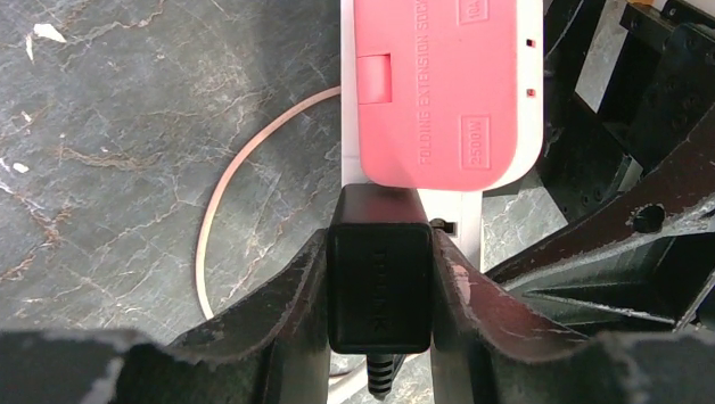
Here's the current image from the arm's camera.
Query: Estimate depth: the spot at pixel column 566, row 75. Reply in plain English.
Result: 0.196 m.
Query: How far is the spot at pixel column 631, row 219 away from the spot at pixel column 528, row 50? Reply in plain English.
Result: I get 0.059 m.
Query: Tell me: the spot at pixel column 420, row 371 or the spot at pixel column 0, row 170, which is nearer the camera? Reply in plain English.
Result: The spot at pixel column 0, row 170 is closer.
Query: What is the Euclidean distance between the spot at pixel column 0, row 170 and the spot at pixel column 663, row 32? Reply in plain English.
Result: Best guess: 0.220 m.
Query: How far off is the spot at pixel column 631, row 219 from whoever took this picture? Reply in plain English.
Result: Looks like 0.138 m.
Query: How far back from the lens is the spot at pixel column 528, row 50? Reply in plain English.
Result: The spot at pixel column 528, row 50 sits about 0.120 m away.
